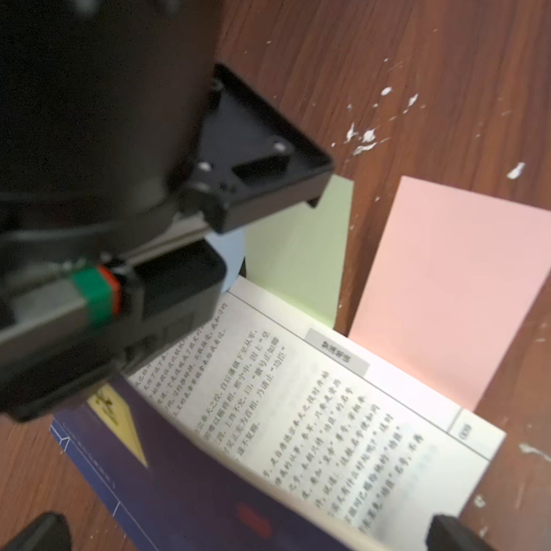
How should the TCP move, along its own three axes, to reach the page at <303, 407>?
right 1.0 inches, down 0.8 inches, forward 2.4 inches
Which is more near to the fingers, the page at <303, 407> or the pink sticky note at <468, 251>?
the page
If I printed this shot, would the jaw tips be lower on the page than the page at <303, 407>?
yes
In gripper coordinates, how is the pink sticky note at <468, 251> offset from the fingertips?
right 3.5 inches, up 1.6 inches, forward 3.0 inches
